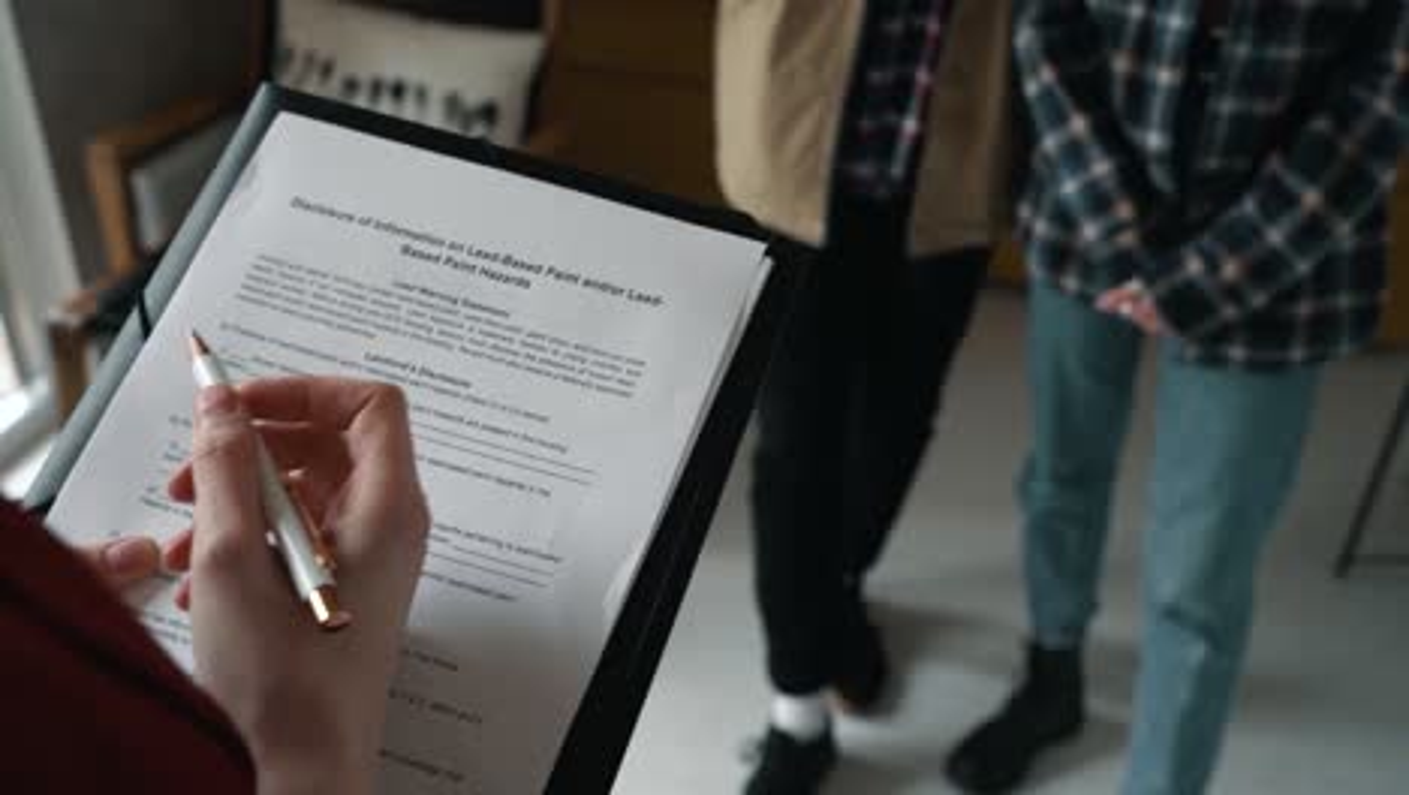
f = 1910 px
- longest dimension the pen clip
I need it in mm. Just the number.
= 38
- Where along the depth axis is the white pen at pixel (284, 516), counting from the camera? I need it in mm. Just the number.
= 713
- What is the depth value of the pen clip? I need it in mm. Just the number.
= 721
